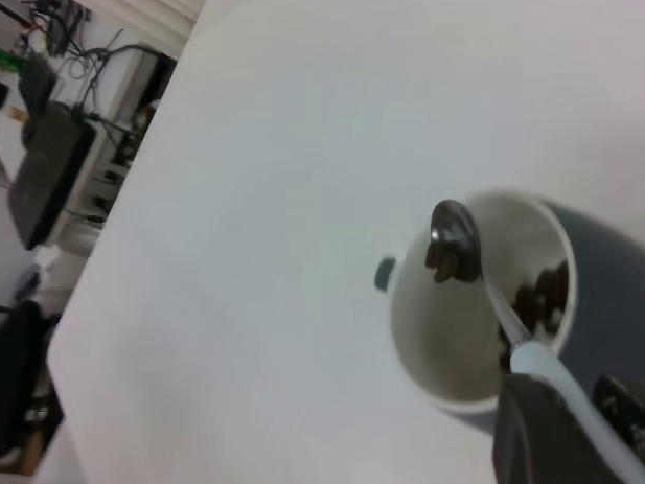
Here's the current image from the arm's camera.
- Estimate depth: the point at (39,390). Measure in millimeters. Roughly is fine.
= 2006
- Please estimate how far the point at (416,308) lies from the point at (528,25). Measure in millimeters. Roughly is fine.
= 200
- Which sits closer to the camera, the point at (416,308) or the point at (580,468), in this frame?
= point at (580,468)
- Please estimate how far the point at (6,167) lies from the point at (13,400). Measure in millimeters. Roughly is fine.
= 745
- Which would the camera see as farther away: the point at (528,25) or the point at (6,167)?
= point at (6,167)
